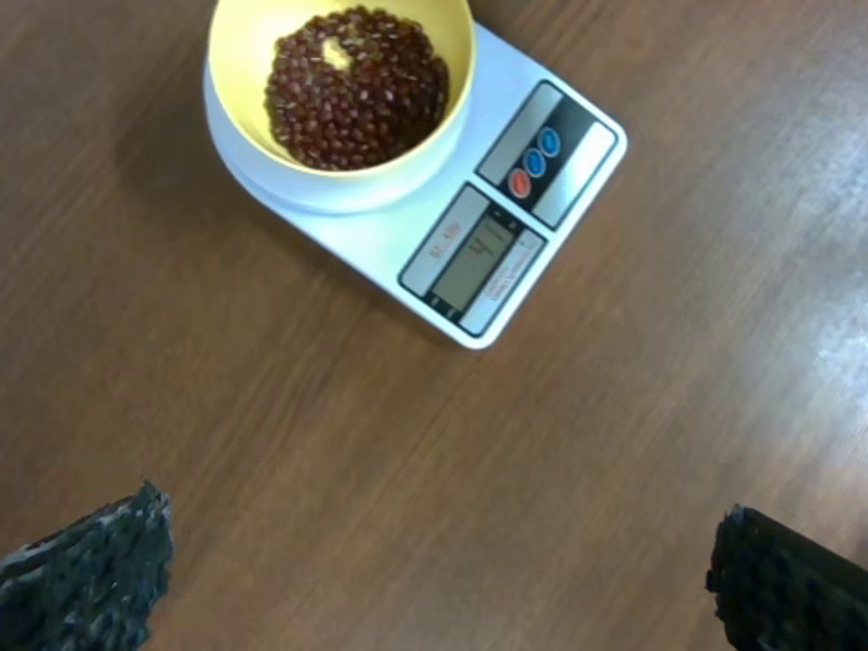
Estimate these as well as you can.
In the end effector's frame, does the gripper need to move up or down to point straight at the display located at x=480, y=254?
Down.
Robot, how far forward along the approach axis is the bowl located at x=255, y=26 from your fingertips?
0.250 m.
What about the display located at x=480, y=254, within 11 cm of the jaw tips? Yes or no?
No.
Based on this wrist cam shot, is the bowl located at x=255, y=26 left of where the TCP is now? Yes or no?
Yes.
